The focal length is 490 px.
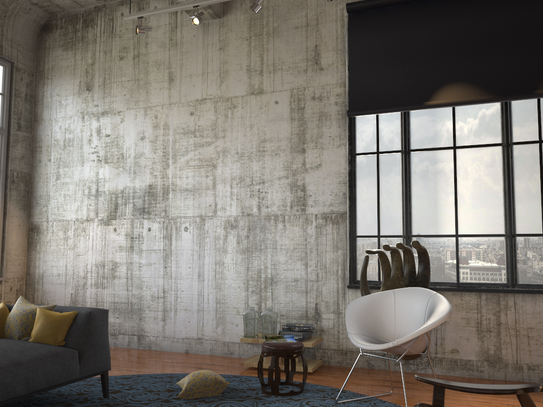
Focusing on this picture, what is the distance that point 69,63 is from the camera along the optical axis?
7.84 meters

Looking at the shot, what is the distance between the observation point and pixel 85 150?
7540 mm

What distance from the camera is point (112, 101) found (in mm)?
7457

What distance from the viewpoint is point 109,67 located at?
7.55m

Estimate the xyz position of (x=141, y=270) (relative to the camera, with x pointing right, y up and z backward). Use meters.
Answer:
(-1.87, -0.97, -6.96)

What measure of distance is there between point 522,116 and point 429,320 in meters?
2.94

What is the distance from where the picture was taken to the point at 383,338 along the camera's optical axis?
447 cm

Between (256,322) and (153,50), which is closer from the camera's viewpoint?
(256,322)

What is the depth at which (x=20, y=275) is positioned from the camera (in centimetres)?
761

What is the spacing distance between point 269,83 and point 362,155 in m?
1.62

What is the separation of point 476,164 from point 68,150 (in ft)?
19.5

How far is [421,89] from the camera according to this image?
5823 mm

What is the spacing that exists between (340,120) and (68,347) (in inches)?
158

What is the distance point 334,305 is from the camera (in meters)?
5.92

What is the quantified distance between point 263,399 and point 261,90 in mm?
3975

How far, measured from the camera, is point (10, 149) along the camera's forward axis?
7.57 metres

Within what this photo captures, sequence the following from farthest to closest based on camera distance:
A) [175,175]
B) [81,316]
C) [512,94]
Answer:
[175,175] → [512,94] → [81,316]

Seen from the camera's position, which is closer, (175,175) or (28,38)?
(175,175)

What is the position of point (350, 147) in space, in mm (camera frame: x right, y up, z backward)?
(990, 702, -6143)

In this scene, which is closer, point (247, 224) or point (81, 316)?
point (81, 316)

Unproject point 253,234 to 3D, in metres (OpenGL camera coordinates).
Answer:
(-0.24, -0.41, -6.41)

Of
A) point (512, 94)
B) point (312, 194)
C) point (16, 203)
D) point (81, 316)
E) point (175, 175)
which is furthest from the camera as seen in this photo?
point (16, 203)

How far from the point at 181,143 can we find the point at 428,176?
3.39 meters
